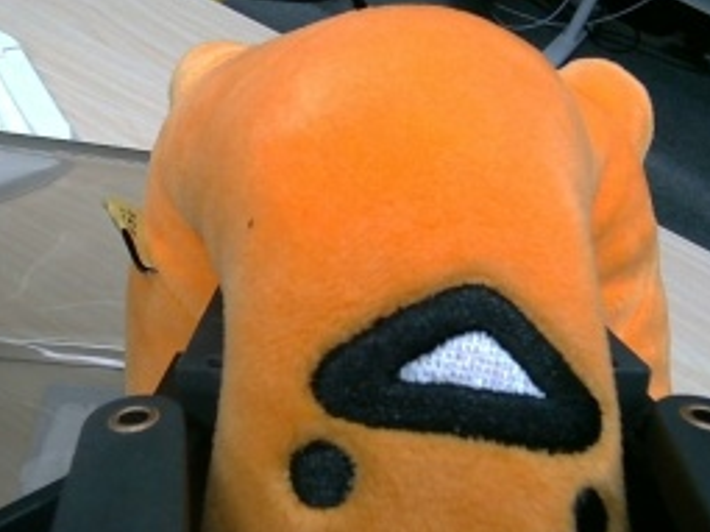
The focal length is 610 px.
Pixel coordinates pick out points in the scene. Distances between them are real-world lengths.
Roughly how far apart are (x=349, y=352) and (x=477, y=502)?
0.065 feet

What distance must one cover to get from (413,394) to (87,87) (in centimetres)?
45.5

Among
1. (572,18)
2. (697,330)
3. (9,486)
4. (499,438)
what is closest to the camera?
(499,438)

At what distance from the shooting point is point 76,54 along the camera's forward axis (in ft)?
1.519

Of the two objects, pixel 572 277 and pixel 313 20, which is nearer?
pixel 572 277

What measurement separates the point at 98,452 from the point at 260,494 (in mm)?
18

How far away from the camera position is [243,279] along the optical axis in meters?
0.073

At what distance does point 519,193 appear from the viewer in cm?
7.1

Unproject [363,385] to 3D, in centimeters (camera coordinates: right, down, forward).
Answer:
(0.1, 1.3, 6.4)

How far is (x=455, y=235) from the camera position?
0.223ft

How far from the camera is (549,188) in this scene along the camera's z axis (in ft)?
0.240

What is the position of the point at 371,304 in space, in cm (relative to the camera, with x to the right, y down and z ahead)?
(0.2, 0.4, 6.6)

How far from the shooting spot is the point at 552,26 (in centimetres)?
192.2

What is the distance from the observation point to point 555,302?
2.68 inches

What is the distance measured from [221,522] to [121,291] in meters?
0.304

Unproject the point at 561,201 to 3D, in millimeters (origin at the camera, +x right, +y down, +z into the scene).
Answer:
(25, -8, 73)

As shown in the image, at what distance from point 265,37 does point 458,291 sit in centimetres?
51.5

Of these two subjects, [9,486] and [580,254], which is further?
[9,486]

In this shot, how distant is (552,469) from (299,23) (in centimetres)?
176.8

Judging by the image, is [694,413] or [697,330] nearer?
[694,413]

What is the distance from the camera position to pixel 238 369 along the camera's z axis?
0.069m

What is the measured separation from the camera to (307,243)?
0.226ft

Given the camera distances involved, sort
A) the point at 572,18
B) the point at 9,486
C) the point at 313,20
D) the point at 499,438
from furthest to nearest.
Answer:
the point at 572,18 > the point at 313,20 > the point at 9,486 > the point at 499,438
